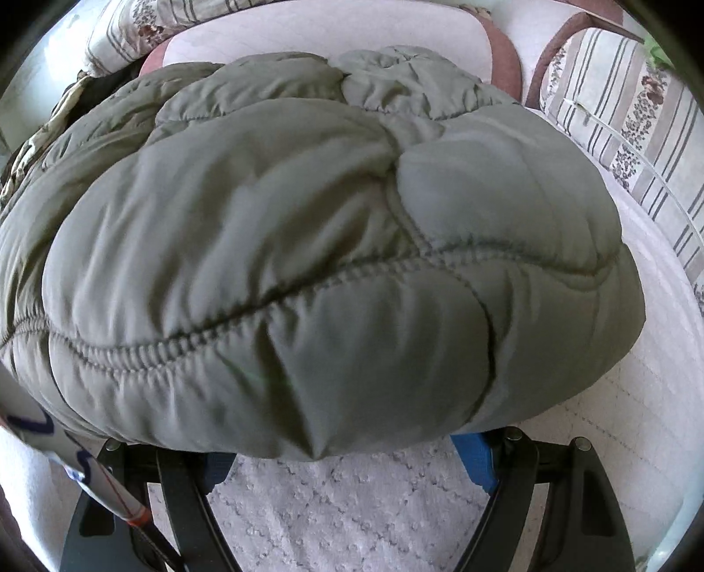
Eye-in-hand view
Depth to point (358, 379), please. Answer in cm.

The depth is 5 cm.

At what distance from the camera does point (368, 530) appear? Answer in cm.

Its depth is about 9 cm.

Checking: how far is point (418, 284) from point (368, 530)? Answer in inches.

~4 in

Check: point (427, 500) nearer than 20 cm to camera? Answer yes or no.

yes

